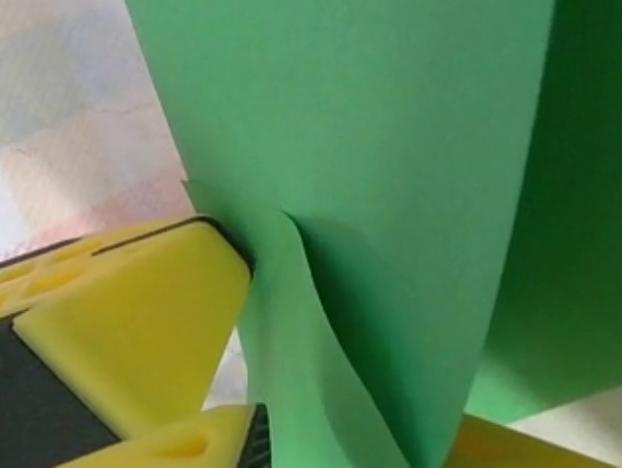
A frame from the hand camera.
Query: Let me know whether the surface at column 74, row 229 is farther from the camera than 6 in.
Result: yep
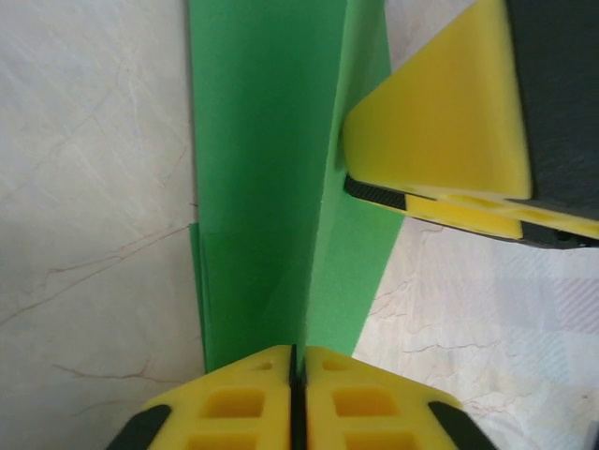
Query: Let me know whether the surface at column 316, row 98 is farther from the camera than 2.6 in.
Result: yep
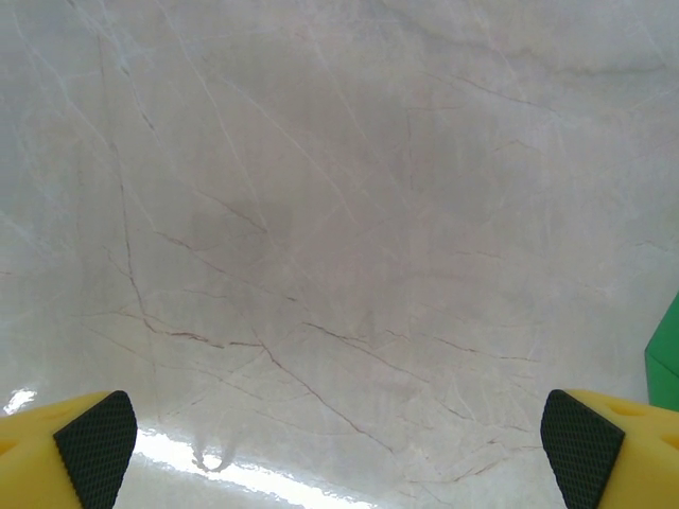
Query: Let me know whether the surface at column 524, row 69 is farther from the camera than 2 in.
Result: yep
